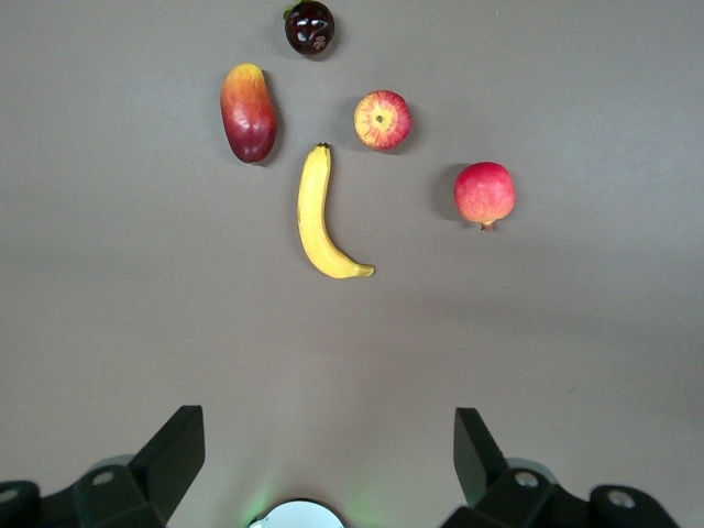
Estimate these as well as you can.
- Compute the distance from the fingertips to the apple at (382, 114). I need it in mm.
- Estimated at 428 mm.
- Move the jaws to point at the banana: how far each way? I need it in mm.
- You'd go 31 mm to the left and 40 mm up.
- camera to the banana distance pls
I need it in mm.
- About 584 mm.
